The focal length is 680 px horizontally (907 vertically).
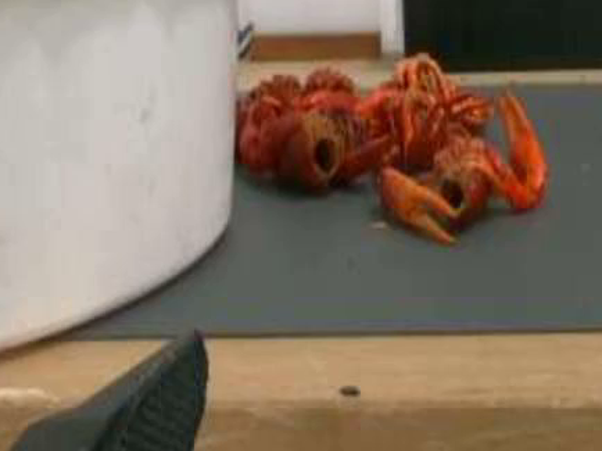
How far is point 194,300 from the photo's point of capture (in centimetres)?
25.2

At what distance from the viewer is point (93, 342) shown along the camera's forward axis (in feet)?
0.766

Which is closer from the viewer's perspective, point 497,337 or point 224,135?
point 497,337

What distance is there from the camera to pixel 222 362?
216 mm

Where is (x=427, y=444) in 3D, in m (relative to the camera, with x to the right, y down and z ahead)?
(0.036, 0.047, 0.188)

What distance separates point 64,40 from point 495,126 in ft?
1.003

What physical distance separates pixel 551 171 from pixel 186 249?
196 mm

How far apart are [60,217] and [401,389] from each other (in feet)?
0.366

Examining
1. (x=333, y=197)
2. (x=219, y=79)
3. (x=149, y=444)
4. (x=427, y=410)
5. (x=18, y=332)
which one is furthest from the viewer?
(x=333, y=197)

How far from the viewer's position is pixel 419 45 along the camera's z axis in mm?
647

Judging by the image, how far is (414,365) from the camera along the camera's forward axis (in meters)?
0.202

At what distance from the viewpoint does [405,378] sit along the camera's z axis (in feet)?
0.645

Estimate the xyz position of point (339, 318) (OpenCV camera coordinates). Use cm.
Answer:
(1.4, 2.4, 23.1)

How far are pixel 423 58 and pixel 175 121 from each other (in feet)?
0.895

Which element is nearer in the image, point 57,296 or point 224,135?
point 57,296

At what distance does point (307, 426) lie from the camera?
19.3 cm

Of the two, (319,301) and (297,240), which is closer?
(319,301)

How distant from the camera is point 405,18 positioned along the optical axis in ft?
2.113

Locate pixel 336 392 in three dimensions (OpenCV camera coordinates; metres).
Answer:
(0.011, 0.036, 0.195)

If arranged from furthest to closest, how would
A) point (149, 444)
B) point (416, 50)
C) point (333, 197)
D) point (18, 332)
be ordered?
point (416, 50), point (333, 197), point (18, 332), point (149, 444)

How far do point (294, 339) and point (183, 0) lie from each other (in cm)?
9.2

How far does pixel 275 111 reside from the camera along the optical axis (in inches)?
15.49

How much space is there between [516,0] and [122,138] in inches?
19.29
